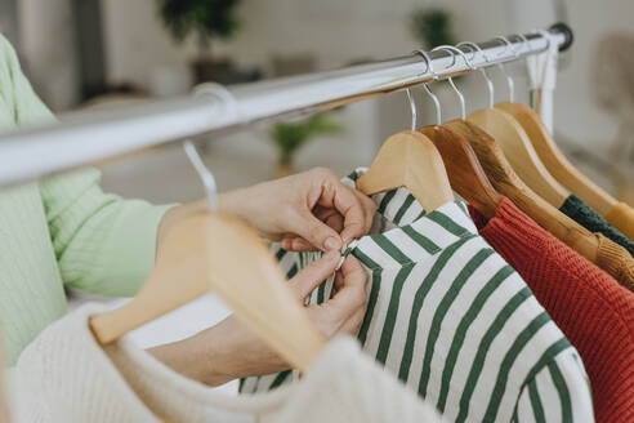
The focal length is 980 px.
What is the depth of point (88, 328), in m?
0.76
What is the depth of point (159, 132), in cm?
66.6
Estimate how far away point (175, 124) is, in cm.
67.3
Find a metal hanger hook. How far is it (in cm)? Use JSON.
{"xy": [192, 147], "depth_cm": 70.1}
